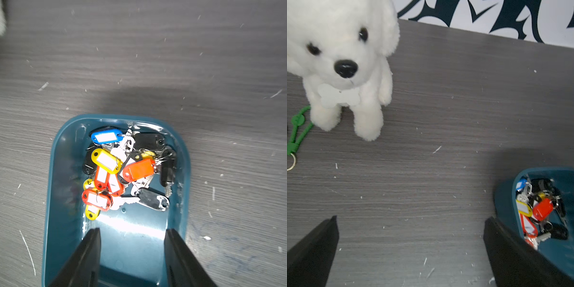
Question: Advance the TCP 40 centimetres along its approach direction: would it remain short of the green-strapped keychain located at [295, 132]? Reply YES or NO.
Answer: NO.

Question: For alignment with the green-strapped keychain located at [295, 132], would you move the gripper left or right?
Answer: Left.

